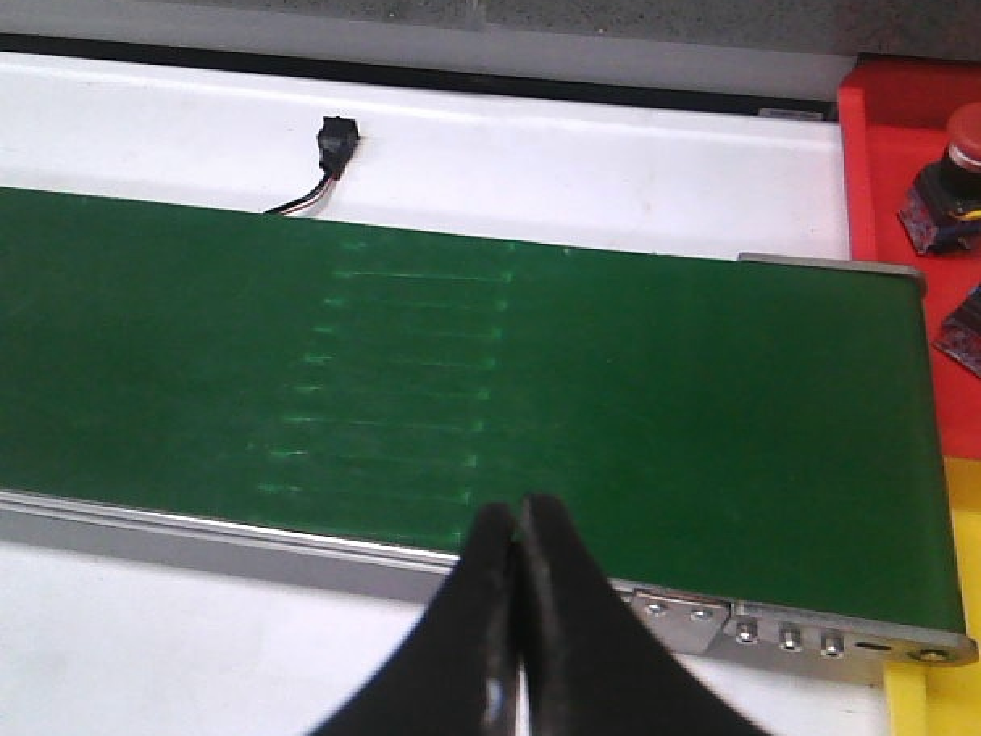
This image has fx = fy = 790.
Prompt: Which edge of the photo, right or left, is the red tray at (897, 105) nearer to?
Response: right

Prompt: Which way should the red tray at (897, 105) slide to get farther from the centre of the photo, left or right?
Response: right

